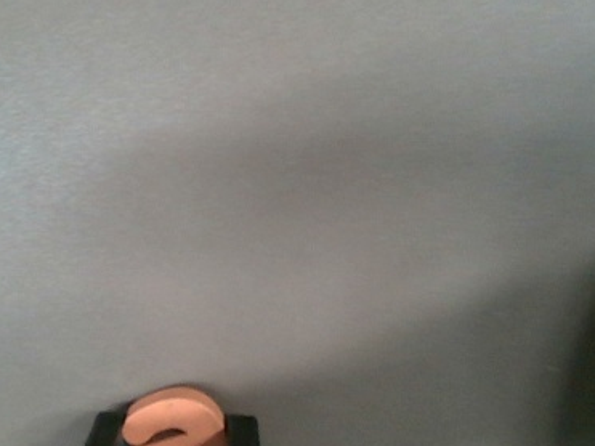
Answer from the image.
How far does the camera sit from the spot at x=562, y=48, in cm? Looks like 15 cm.
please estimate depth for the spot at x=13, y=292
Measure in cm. Looks like 15 cm.
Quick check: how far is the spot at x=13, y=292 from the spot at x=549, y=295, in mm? Straight line: 134 mm.
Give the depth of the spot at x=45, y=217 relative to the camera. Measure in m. I'd estimate 0.15 m.
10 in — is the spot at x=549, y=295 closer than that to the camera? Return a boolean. true
